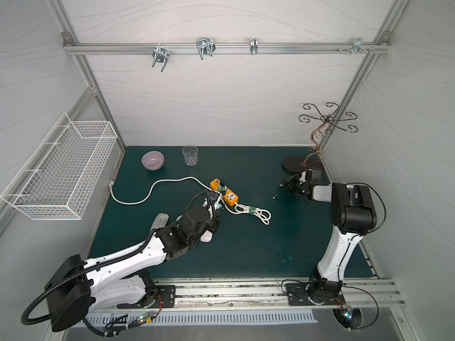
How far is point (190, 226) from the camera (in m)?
0.565
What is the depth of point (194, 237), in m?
0.610
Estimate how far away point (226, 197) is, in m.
0.991
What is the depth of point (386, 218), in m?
0.502
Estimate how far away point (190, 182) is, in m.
1.087
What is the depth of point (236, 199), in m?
0.988
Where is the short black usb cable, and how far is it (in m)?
(274, 197), 1.018 m
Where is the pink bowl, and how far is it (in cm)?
(152, 160), 113.0 cm
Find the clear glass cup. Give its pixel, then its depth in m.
(190, 152), 1.159 m
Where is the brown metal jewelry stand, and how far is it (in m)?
(306, 166), 1.139 m
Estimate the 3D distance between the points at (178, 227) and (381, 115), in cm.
89.9
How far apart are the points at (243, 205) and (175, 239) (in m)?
0.477
